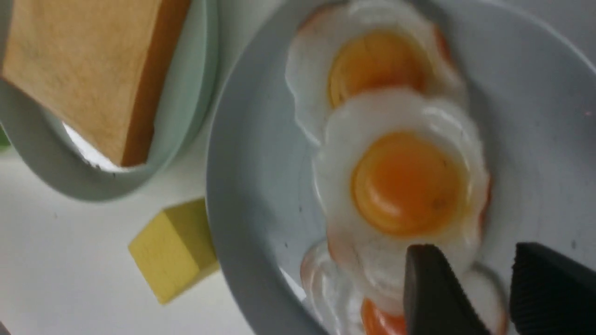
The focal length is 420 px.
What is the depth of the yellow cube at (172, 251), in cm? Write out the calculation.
Physical span ≈ 4.2 cm
Edge pixels: (140, 271), (209, 230)
Span in the image = √((209 - 140)² + (271 - 230)²) = 80 px
Depth = focal length · physical span / span in the image = 420 · 4.2 / 80 = 22.1 cm
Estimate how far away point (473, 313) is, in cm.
8.1
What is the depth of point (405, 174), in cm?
16.5
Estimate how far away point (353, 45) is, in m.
0.179
